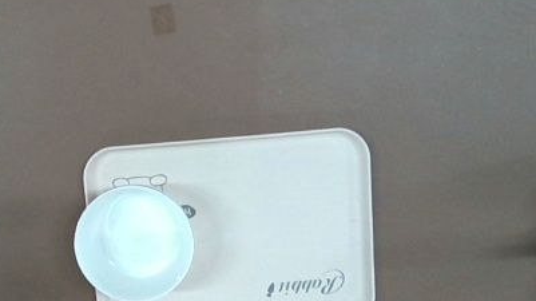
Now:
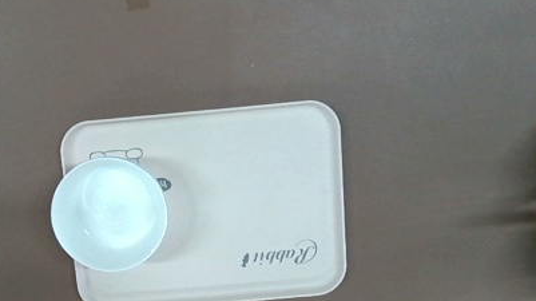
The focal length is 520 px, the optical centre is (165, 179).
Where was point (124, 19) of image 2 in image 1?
[150, 44]
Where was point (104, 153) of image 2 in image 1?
[128, 179]
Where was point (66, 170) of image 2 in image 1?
[88, 197]
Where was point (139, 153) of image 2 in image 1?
[164, 179]
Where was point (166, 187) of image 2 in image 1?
[191, 215]
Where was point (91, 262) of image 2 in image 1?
[113, 292]
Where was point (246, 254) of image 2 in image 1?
[272, 284]
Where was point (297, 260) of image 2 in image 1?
[324, 290]
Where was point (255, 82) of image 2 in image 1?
[283, 108]
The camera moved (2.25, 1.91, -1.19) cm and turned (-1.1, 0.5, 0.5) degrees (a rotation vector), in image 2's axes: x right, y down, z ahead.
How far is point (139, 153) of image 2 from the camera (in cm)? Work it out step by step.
Same point in image 1: (164, 179)
Lens distortion: small
With the camera's turn undone = (164, 179) rotated by (1.1, -0.5, -0.5) degrees = (159, 169)
Parallax in x = 159 - 139 = 20 px
Pixels from centre = 159 - 165 = -6 px
Depth = (focal length · move right - pixels from centre · move ahead) / parallax = (520 · 2.25 - (-6) · (-1.19)) / 20 = (1170 - 7.14) / 20 = 1162.86 / 20 = 58.1 cm
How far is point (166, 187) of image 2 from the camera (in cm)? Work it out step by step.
Same point in image 1: (191, 215)
Lens distortion: small
With the camera's turn undone = (191, 215) rotated by (1.1, -0.5, -0.5) degrees = (187, 205)
Parallax in x = 187 - 166 = 21 px
Pixels from centre = 187 - 165 = 22 px
Depth = (focal length · move right - pixels from centre · move ahead) / parallax = (520 · 2.25 - 22 · (-1.19)) / 21 = (1170 - (-26.18)) / 21 = 1196.18 / 21 = 57.0 cm
